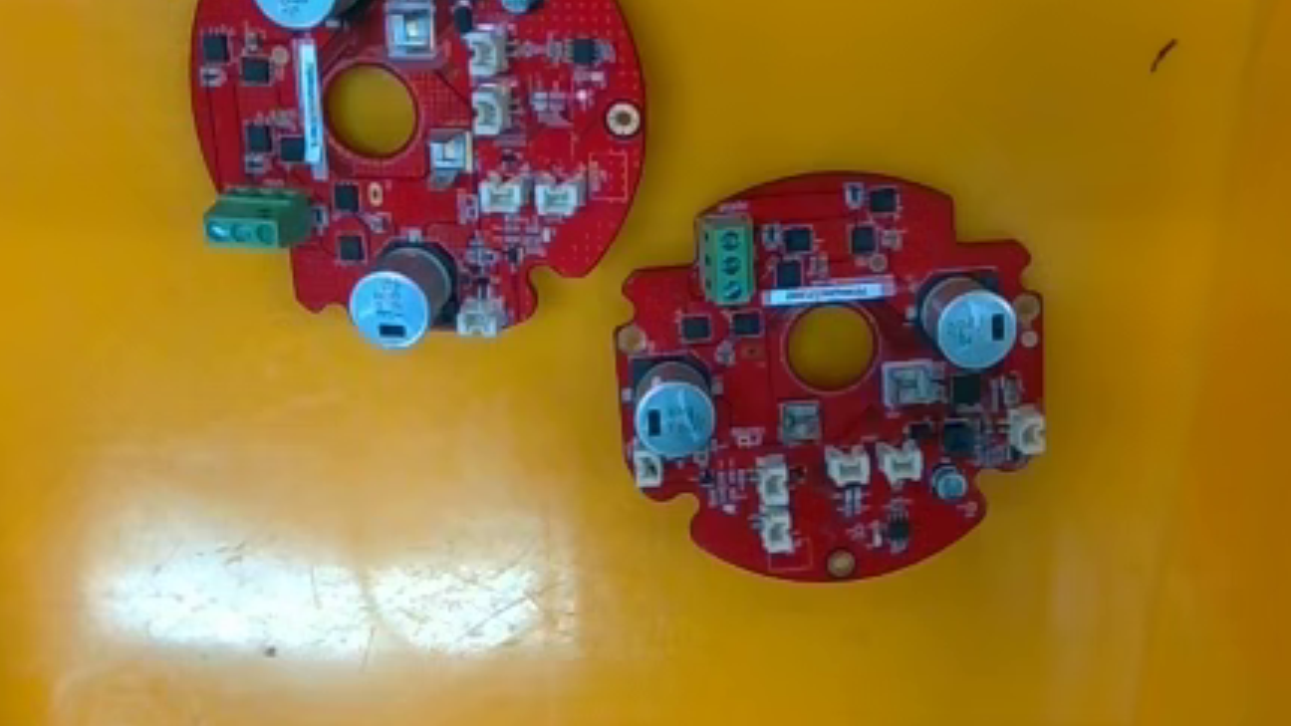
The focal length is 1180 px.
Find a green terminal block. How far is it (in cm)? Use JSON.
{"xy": [237, 222], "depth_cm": 22.6}
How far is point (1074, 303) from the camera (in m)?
0.26
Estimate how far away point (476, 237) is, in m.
0.24
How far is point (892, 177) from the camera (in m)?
0.24
